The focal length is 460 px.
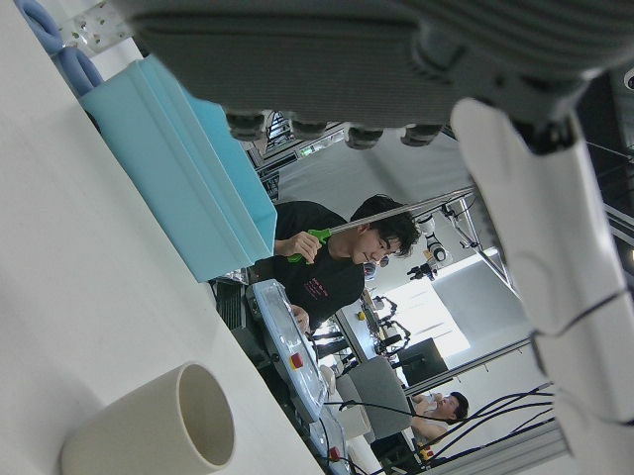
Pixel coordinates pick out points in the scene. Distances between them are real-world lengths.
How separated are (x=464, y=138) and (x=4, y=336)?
1.183ft

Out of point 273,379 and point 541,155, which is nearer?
point 541,155

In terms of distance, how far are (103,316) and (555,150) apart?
0.454m

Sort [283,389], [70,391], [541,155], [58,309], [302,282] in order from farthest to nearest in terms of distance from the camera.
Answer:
[302,282] > [283,389] > [58,309] > [70,391] > [541,155]

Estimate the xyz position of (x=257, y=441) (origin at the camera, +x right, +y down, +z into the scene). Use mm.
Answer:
(-87, 291, 645)

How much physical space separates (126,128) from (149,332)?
0.914 feet

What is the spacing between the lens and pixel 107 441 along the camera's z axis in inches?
12.13

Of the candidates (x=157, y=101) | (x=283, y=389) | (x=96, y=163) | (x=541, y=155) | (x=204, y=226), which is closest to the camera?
(x=541, y=155)

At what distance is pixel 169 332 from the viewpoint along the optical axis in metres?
0.547

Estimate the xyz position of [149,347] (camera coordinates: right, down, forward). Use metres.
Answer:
(-0.182, 0.121, 0.492)

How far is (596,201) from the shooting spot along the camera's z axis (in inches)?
3.03

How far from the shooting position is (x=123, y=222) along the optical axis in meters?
0.555

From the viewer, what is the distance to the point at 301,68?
0.270 feet

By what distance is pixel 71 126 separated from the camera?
0.541 metres

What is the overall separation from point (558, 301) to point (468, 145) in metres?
0.031

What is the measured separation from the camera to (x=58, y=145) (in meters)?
0.496

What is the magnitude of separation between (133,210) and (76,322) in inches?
8.74

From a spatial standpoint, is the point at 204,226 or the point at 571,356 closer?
the point at 571,356

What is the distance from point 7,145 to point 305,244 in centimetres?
110.8

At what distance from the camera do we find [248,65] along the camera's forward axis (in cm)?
8.2

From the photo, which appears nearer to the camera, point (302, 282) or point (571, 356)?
point (571, 356)

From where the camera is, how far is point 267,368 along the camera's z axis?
899mm

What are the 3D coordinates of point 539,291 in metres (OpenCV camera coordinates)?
(0.039, 0.010, 0.080)
